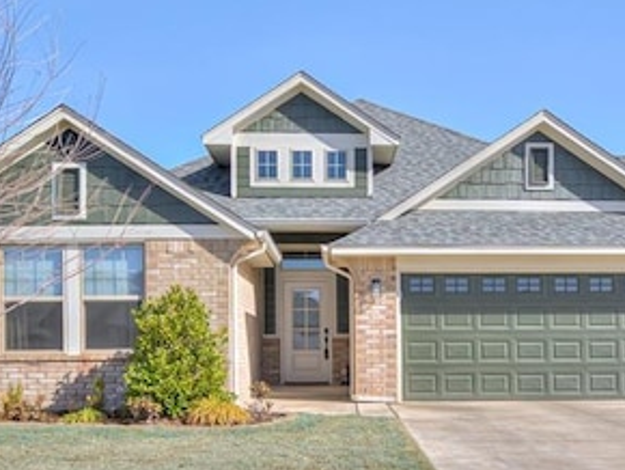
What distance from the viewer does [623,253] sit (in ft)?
48.5

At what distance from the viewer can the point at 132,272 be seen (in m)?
13.8

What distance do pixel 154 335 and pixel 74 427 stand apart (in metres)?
1.74

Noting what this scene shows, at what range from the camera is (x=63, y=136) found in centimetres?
1361

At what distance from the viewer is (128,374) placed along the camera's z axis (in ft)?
41.2

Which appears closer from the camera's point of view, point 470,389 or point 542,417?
point 542,417

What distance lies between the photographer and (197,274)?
13.7 meters

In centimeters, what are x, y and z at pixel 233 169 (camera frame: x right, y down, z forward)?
(-171, -143, 1835)

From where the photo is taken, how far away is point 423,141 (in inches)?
881

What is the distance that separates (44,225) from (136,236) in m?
1.51

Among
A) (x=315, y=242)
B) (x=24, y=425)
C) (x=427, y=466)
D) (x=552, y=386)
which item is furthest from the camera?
(x=315, y=242)

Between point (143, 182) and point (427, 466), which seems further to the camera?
point (143, 182)

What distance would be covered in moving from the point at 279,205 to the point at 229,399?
595 centimetres

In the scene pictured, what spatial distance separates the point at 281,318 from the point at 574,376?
21.2ft

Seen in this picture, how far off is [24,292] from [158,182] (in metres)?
2.85

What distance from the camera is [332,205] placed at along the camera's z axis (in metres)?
17.9

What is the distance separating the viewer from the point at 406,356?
1521 cm

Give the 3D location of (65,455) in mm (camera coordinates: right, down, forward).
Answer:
(-2764, 2484, 9378)

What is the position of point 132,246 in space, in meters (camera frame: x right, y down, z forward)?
(-2.94, 0.20, 13.76)

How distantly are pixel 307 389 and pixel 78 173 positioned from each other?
693 cm

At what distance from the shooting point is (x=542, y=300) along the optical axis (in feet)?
50.2

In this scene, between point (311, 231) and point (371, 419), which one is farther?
point (311, 231)

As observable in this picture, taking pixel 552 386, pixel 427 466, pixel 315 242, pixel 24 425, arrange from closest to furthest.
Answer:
pixel 427 466 < pixel 24 425 < pixel 552 386 < pixel 315 242
